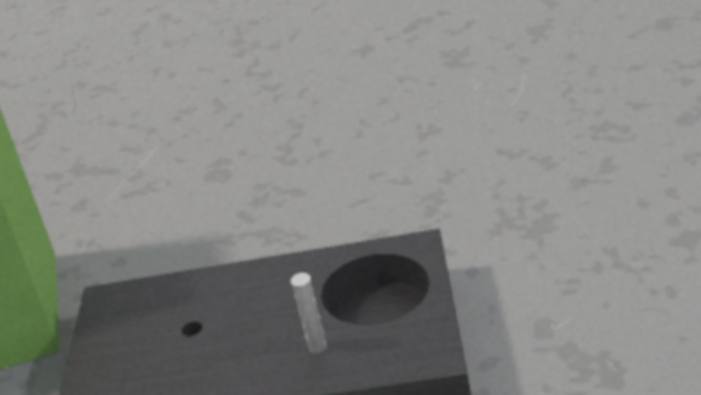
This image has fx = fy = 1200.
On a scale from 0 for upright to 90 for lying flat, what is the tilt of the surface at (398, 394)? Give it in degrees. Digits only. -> 0
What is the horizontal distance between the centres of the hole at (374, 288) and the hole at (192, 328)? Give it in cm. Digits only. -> 5.1
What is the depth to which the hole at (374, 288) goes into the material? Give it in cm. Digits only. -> 1.0
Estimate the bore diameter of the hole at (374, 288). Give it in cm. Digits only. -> 3.0
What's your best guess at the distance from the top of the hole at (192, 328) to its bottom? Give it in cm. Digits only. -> 0.4
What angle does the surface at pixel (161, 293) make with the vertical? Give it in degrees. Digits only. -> 90
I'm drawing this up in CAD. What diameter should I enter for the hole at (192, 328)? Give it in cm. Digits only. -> 0.6
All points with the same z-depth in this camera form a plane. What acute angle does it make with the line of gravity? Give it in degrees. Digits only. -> 34
